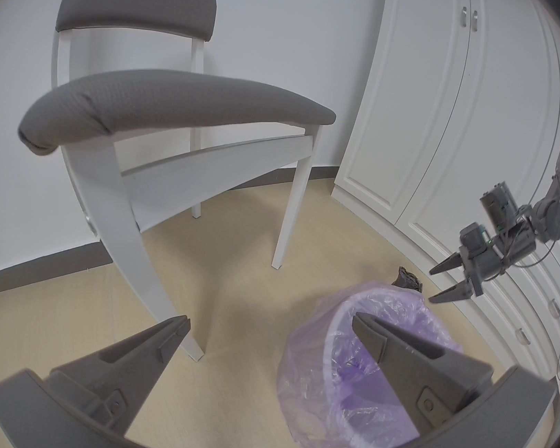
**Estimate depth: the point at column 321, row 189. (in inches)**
42.6 inches

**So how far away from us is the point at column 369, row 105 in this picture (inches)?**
27.0 inches

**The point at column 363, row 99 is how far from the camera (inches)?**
27.6 inches

